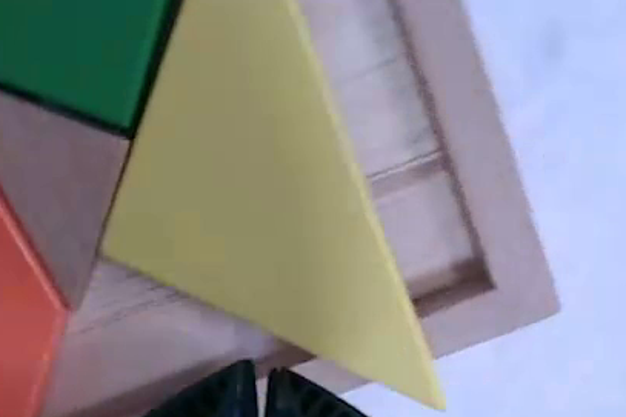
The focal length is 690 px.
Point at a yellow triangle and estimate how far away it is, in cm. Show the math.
Location: (243, 210)
Edge pixels: (101, 249), (353, 153)
Size in pixels = √((353 − 101)² + (249 − 153)²) = 270 px
Physical size ≈ 4.8 cm
Distance from the camera = focal length × physical size ÷ size in pixels = 690 × 4.8 ÷ 270 = 12.3 cm
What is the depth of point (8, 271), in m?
0.125
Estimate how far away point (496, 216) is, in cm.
12.6
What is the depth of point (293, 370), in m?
0.136
